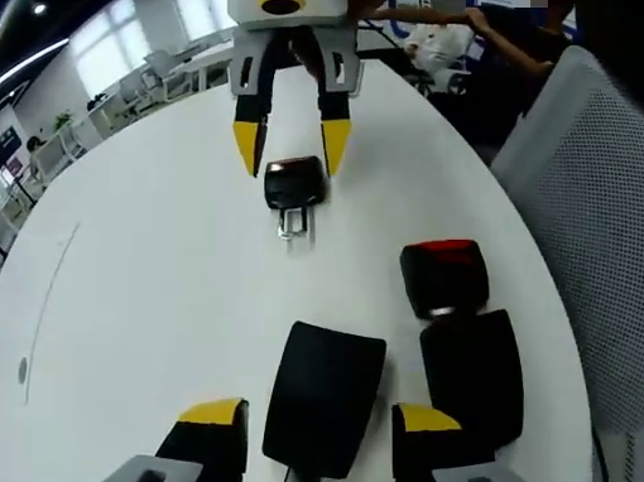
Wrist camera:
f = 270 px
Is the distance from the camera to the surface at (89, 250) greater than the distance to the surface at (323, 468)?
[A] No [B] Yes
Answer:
[B]
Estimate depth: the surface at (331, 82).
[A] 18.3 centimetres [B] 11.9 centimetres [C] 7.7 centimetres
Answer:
[A]
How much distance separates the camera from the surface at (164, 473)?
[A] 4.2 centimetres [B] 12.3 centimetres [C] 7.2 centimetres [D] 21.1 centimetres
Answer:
[A]
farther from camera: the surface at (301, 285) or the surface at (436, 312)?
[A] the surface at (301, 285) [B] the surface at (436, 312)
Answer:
[A]
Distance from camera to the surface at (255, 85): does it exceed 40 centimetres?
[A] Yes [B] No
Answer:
[B]
